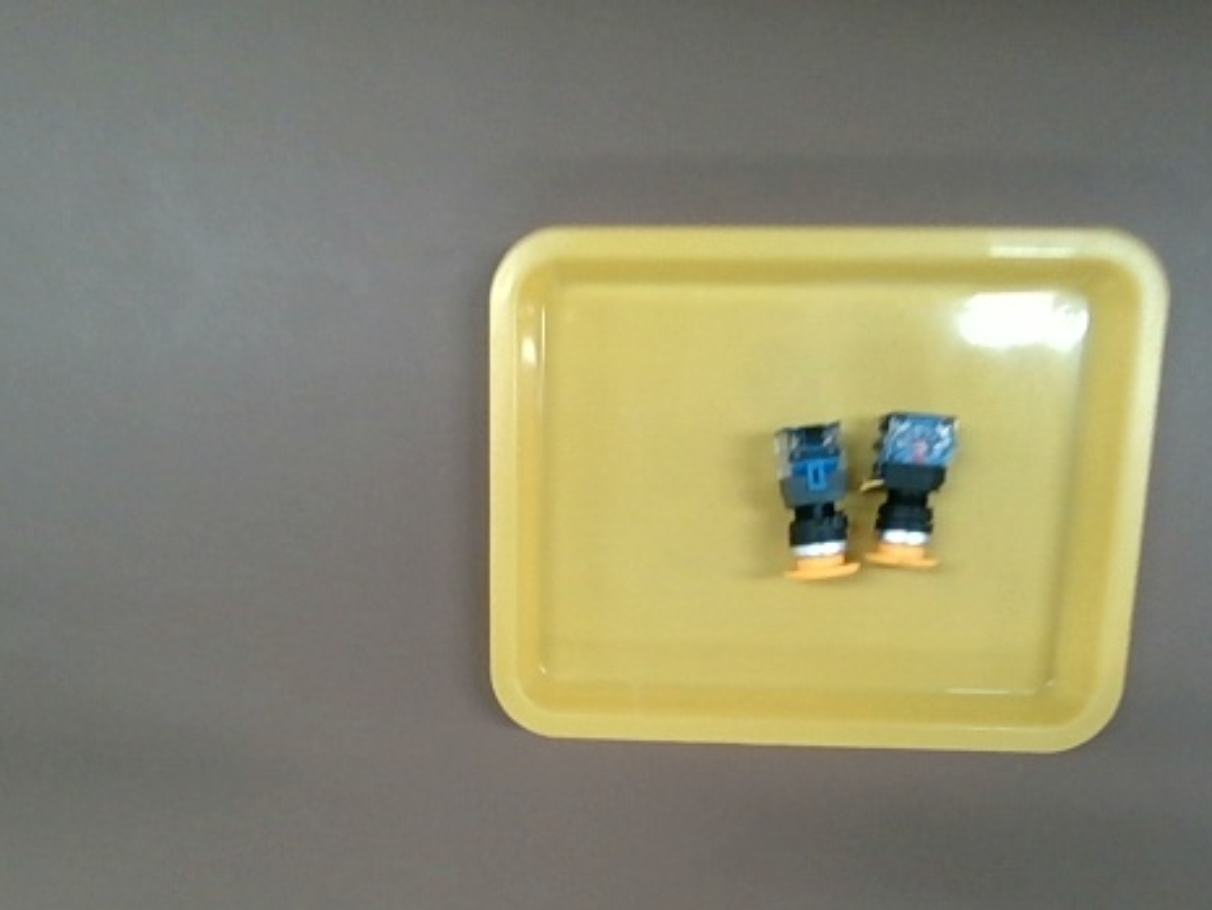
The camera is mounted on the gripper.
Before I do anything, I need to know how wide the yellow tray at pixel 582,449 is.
Roughly 33.5 centimeters.

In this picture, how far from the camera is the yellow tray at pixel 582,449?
About 54.8 centimeters.

